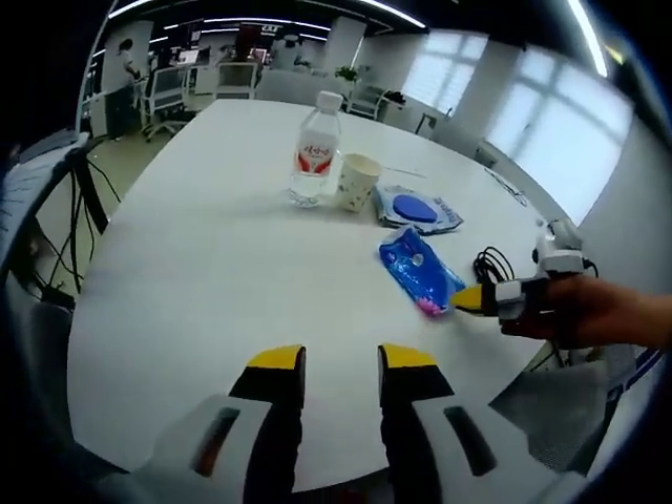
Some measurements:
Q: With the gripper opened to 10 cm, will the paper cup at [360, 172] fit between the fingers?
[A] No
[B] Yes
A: [B] Yes
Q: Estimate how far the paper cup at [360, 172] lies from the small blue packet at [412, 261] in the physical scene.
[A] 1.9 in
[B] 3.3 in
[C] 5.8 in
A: [C] 5.8 in
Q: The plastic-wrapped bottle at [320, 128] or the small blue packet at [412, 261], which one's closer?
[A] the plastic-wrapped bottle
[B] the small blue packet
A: [A] the plastic-wrapped bottle
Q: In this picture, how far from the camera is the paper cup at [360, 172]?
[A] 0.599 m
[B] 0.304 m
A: [B] 0.304 m
